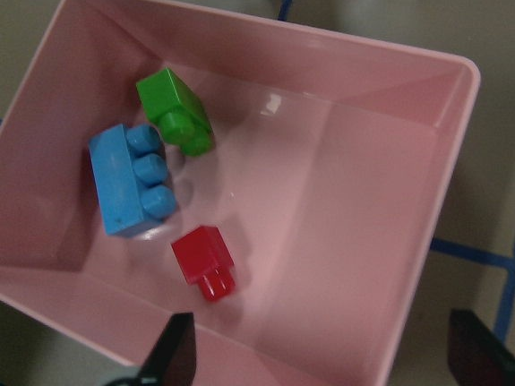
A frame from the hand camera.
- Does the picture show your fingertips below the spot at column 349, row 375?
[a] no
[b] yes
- a
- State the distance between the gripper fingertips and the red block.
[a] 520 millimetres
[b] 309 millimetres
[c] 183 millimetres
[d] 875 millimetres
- c
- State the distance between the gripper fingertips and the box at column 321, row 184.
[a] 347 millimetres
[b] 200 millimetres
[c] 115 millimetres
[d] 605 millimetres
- b
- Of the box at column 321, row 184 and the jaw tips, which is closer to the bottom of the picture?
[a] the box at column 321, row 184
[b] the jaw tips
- b
